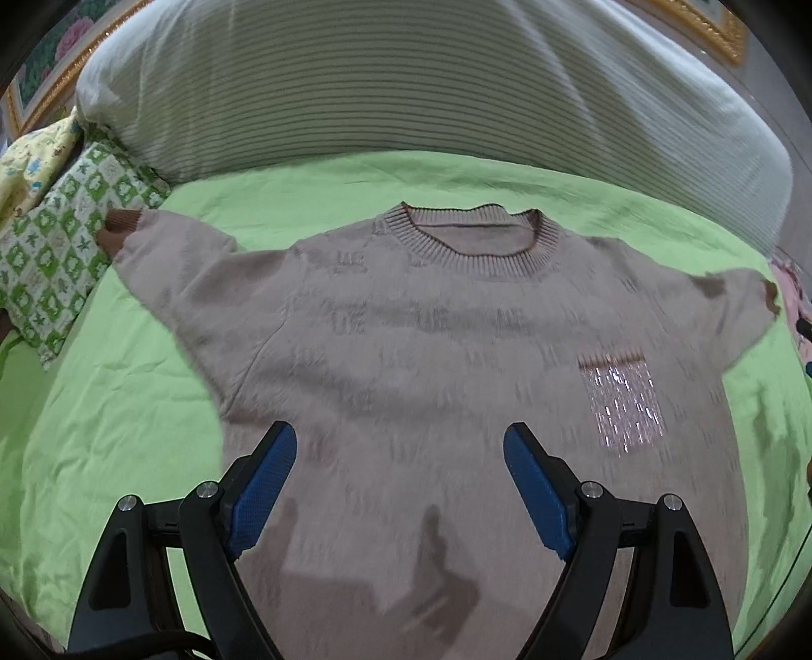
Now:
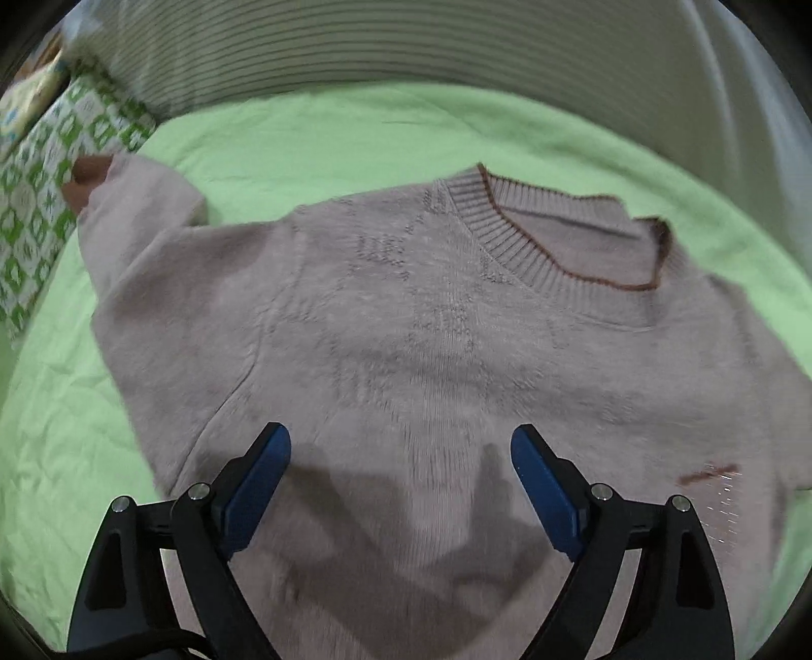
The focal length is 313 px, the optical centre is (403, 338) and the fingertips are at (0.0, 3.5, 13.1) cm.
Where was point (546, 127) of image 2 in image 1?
[446, 169]
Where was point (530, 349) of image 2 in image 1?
[445, 300]
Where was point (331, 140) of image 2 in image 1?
[312, 198]
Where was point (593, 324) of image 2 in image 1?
[485, 280]
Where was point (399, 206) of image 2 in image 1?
[357, 233]
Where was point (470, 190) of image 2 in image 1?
[398, 218]
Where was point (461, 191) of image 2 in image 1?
[392, 219]
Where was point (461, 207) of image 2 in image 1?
[393, 228]
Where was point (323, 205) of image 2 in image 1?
[313, 238]
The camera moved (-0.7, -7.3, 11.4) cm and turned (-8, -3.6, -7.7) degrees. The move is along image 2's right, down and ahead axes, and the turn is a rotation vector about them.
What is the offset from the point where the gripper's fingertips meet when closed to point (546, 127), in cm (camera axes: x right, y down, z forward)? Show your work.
Same point in image 1: (446, 169)
Lens distortion: too large to triangulate
Depth by eye: about 18.2 cm
Right of the camera: about 11.0 cm
Down from the camera: about -16.2 cm
Offset = (right, down, depth) - fingertips = (11.0, -16.2, 18.2) - (0.0, 3.5, 13.1) = (11.0, -19.7, 5.1) cm
Between the fingers? no
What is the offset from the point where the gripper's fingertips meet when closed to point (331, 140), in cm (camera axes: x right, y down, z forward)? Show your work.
Same point in image 1: (312, 198)
Lens distortion: noticeable, but triangulation still works here
With the camera's turn undone = (312, 198) rotated by (8, 3.6, 7.7) degrees = (350, 134)
Parallax in x = 350 - 331 = 19 px
Pixels from centre = 350 - 403 = -53 px
Depth = (focal length * move right - pixels from centre * move ahead) / parallax = (313 * (-0.7) - (-53) * 11.4) / 19 = (-219.1 - (-604.2)) / 19 = 385.1 / 19 = 20.3 cm
Right of the camera: about -5.5 cm
Down from the camera: about -15.3 cm
Offset = (right, down, depth) - fingertips = (-5.5, -15.3, 20.3) - (0.0, 3.5, 13.1) = (-5.5, -18.8, 7.2) cm
Between the fingers? no
